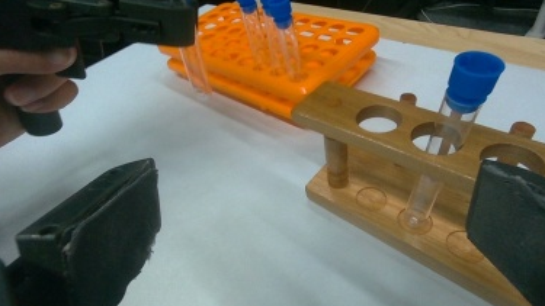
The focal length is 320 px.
Hit the blue cap at [478, 65] sideways toward the farthest side edge of the frame. Which way is that, right or left? Format: JSON
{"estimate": "left"}
With pixel columns counted from the left edge, is the wooden tube rack at [361, 186]'s column minus the centre column negative or positive? Format: JSON
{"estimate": "positive"}
To move the wooden tube rack at [361, 186] toward the middle of the image, do I slide it right or left? Format: JSON
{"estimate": "left"}
If you cut the picture in two and binned the half with the blue cap at [478, 65], which half, left or right, did you bin? Format: JSON
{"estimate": "right"}
